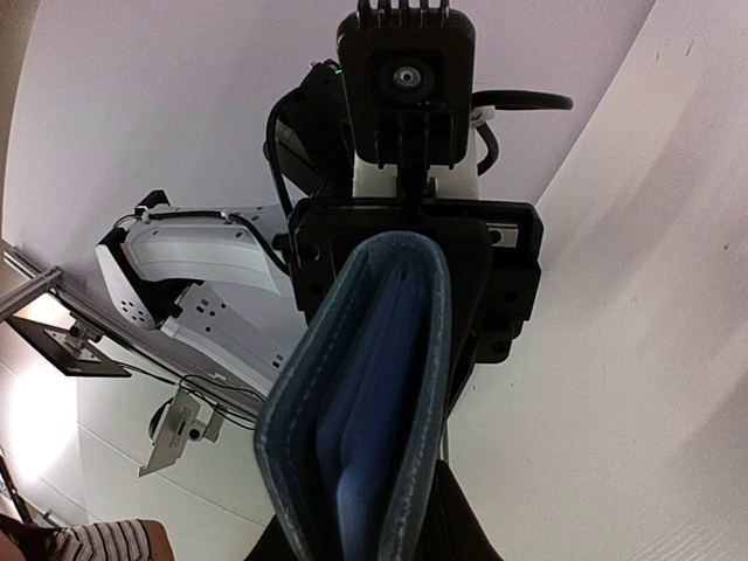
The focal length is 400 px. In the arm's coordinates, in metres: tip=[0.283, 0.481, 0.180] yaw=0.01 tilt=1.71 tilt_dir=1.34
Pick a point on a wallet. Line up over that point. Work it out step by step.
Wallet: at (352, 420)
Going straight down, the gripper lands: below the image
Gap right in the image ≈ 0.035 m
Gap up in the image ≈ -0.035 m, ignoring height (the point only appears above the landing spot because of the viewpoint)
Image right, in the arm's axes = (cos(yaw), sin(yaw)) = (cos(0.01), sin(0.01)) = (1.000, 0.010)
Image up, in the arm's axes = (-sin(yaw), cos(yaw)) = (-0.010, 1.000)
Move = gap right · image right + gap up · image up = 0.035 · (1.000, 0.010) + (-0.035) · (-0.010, 1.000) = (0.035, -0.035) m
Goal = tip + move = (0.283, 0.481) + (0.035, -0.035) = (0.318, 0.446) m
Length of the move = √(0.035² + (-0.035)²) = 0.049 m
Lined up before the move (within 0.02 m)? 0.049 ≥ 0.02, so no
